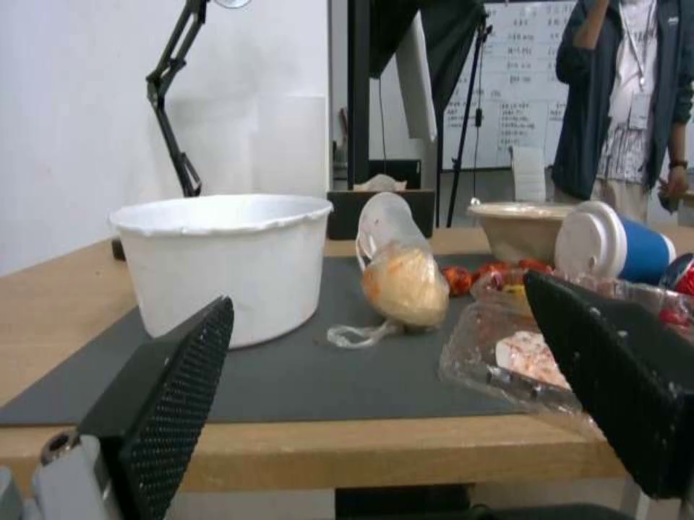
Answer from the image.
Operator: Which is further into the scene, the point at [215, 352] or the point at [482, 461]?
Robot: the point at [482, 461]
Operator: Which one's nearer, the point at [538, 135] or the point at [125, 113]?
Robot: the point at [125, 113]
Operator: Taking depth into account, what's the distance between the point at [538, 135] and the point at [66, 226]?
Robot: approx. 2.804 m
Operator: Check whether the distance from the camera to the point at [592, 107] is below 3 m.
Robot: yes
